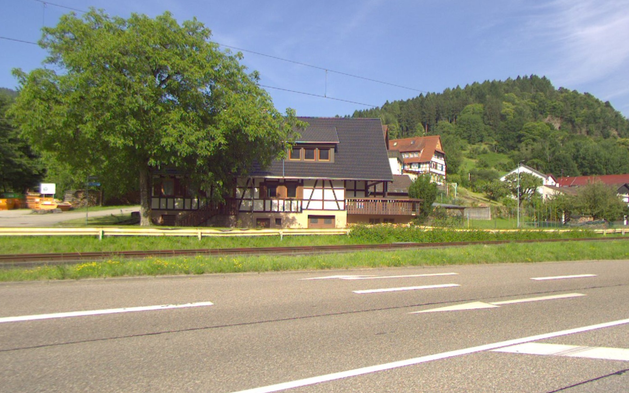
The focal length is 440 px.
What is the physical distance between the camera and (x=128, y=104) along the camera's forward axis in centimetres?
2333

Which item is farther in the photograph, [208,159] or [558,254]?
[208,159]

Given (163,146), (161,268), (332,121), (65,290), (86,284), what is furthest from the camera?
(332,121)

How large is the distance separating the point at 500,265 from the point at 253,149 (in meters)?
17.5

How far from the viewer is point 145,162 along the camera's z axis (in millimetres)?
27300

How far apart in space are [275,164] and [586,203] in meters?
48.6

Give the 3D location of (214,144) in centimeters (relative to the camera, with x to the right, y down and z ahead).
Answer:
(-636, -316, 2822)

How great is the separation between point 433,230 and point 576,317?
19507 millimetres

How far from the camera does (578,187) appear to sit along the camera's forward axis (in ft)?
211

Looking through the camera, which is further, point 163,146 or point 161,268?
point 163,146

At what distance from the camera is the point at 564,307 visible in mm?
7487

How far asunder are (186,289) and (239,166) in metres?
20.2

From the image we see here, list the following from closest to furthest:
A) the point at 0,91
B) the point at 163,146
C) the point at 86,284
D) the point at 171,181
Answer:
the point at 86,284 → the point at 163,146 → the point at 171,181 → the point at 0,91

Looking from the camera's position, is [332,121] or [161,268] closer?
[161,268]

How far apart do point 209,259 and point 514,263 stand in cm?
960

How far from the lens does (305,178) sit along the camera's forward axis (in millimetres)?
34000

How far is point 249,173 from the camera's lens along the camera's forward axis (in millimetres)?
33034

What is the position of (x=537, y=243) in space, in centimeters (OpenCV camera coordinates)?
(885, 182, 1774)

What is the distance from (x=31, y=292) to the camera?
744 centimetres

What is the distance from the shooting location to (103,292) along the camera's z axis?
7.55m

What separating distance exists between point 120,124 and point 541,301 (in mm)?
20233

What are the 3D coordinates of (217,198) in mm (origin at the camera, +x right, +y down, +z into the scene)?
(-7366, 117, 33577)

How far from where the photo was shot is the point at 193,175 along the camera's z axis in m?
27.8
